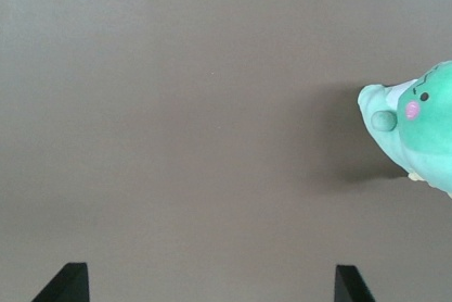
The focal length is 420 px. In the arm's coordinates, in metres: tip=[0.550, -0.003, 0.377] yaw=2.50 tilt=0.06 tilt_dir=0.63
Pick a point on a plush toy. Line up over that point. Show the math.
Plush toy: pixel (449, 125)
Where the gripper would land: (236, 118)
Offset right in the picture ~ 0.187 m
Offset up in the picture ~ 0.020 m
Picture right, in the arm's axes = (cos(yaw), sin(yaw)) = (cos(2.50), sin(2.50)) = (-0.801, 0.598)
Picture up, in the arm's axes = (-sin(yaw), cos(yaw)) = (-0.598, -0.801)
Move = offset right * picture right + offset up * picture up = 0.187 * (-0.801, 0.598) + 0.020 * (-0.598, -0.801) = (-0.162, 0.096) m
Target = tip + move = (0.550, -0.003) + (-0.162, 0.096) = (0.388, 0.093) m
Length of the move = sqrt((-0.162)**2 + 0.096**2) = 0.188 m
Lined up to begin with (within 0.02 m)? 0.188 >= 0.02, so no
